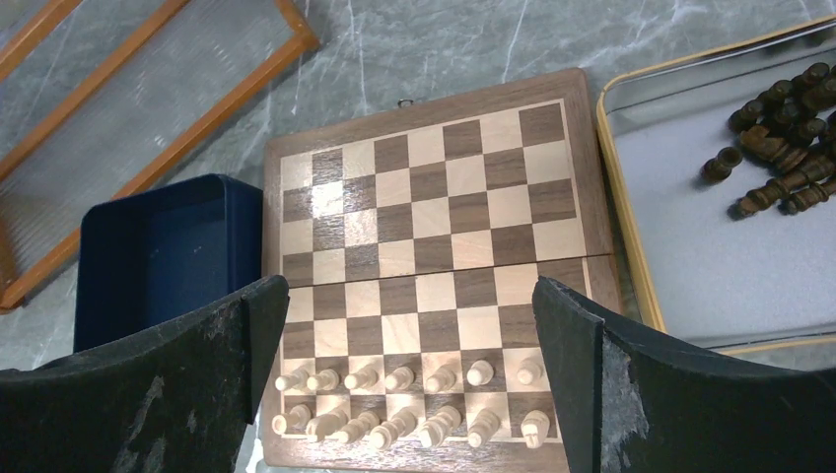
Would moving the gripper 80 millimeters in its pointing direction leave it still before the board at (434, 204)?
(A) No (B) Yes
B
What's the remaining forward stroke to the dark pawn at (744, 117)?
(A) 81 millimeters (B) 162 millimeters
B
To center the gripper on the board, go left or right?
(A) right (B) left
A
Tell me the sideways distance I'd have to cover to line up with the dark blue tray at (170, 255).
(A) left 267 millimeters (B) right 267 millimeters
A
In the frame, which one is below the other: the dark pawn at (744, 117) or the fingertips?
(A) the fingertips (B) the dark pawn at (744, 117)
A
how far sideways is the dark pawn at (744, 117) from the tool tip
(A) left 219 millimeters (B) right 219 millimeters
B
